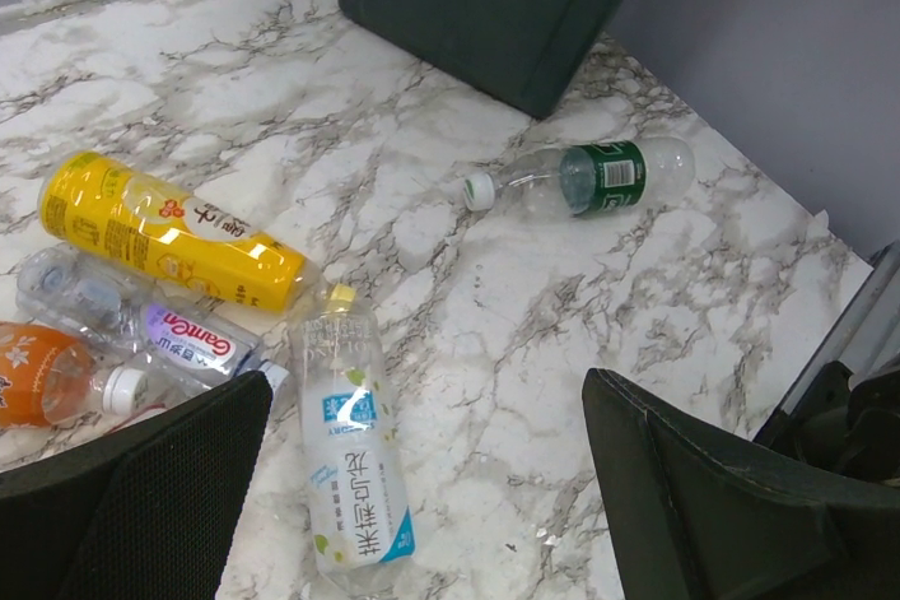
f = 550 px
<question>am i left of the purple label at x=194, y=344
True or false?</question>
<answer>False.</answer>
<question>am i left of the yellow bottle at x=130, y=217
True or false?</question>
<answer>False.</answer>
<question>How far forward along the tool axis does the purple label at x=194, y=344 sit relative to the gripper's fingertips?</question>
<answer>About 13.0 cm.</answer>
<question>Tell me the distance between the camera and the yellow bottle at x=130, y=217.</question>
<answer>I'd estimate 37.0 cm.</answer>
